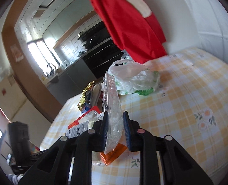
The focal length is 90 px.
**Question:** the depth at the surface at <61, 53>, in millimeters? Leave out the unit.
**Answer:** 2497

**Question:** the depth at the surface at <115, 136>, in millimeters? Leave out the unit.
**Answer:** 114

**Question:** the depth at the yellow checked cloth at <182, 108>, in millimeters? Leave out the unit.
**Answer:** 201

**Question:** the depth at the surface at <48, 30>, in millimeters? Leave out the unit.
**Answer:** 1694

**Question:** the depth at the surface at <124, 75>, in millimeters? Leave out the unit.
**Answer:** 330

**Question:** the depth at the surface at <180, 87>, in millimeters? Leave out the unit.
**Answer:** 255

